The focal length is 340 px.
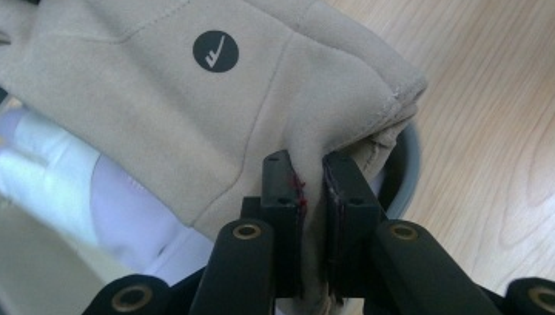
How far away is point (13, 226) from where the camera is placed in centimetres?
24.4

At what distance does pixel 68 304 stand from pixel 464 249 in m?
0.24

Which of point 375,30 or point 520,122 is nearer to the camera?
point 520,122

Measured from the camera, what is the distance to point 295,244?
79 mm

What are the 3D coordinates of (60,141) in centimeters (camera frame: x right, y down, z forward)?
(-11.3, -0.8, 17.3)

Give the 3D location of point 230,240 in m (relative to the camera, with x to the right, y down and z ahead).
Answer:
(-0.010, 0.017, 0.069)

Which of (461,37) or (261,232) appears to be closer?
(261,232)

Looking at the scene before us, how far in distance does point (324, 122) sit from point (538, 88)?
17.4cm

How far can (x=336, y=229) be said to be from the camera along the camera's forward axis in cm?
7.9

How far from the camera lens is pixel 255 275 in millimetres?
59

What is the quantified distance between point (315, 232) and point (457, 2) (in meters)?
0.22

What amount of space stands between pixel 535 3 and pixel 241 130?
0.22 metres

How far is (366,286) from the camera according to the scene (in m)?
0.08

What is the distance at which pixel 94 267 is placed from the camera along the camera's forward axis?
0.836 ft

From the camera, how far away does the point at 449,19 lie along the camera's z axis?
0.765ft

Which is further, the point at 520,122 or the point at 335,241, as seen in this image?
the point at 520,122

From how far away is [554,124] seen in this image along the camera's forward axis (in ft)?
0.63

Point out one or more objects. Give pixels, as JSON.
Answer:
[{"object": "white glove", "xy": [62, 187]}]
